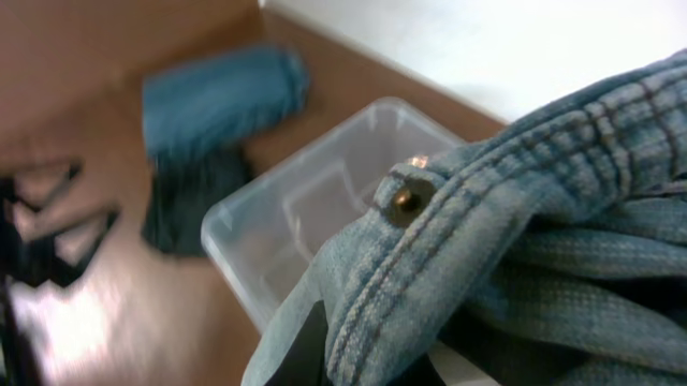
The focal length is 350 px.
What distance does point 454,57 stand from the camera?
22.63 inches

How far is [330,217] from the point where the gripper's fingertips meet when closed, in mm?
360

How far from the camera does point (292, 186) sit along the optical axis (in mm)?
404

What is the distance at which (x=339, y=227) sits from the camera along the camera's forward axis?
46.8 cm

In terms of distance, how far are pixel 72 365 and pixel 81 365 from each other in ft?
0.037

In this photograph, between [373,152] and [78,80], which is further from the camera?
[78,80]

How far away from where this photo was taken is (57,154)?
676mm

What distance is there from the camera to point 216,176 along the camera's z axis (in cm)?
53.4

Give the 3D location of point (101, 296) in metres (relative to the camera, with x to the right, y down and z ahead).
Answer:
(-0.332, 0.145, 0.479)

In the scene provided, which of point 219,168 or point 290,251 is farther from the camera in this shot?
point 219,168

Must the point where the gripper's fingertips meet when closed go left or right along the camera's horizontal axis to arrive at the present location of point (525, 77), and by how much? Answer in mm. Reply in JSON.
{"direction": "right", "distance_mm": 266}

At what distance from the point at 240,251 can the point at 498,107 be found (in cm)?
45.9

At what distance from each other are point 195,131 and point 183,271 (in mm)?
230

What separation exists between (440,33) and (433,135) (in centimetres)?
25.4

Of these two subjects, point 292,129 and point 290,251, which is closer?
point 290,251

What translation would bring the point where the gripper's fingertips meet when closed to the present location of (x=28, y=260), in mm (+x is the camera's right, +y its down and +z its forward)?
(-270, 24, 204)

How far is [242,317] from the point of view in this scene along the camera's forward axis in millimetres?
438

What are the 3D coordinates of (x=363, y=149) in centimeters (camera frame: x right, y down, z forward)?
(2.9, -5.5, 45.0)

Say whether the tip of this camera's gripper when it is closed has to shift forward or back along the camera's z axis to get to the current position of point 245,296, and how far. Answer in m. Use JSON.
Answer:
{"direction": "forward", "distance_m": 0.211}

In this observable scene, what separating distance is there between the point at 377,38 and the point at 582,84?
38.6 centimetres

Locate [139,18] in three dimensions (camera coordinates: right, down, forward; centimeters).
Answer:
(-45.1, -38.8, 77.3)

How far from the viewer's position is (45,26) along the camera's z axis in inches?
26.69

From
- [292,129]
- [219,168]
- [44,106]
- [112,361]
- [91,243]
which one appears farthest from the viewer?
[44,106]

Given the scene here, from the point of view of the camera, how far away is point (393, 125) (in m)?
0.444

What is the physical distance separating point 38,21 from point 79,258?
2.044 feet

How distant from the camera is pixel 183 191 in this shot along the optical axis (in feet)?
1.747

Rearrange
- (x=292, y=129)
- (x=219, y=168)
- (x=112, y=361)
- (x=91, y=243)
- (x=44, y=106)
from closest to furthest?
(x=91, y=243) < (x=112, y=361) < (x=219, y=168) < (x=292, y=129) < (x=44, y=106)
